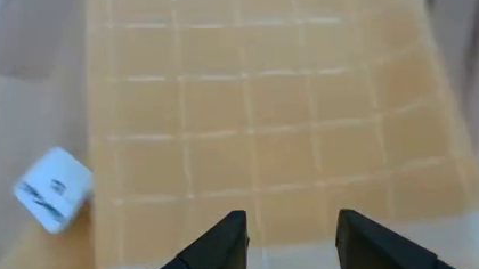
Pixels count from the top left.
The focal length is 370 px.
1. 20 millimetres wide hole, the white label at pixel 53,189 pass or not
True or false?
False
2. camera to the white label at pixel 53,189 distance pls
About 20.3 centimetres
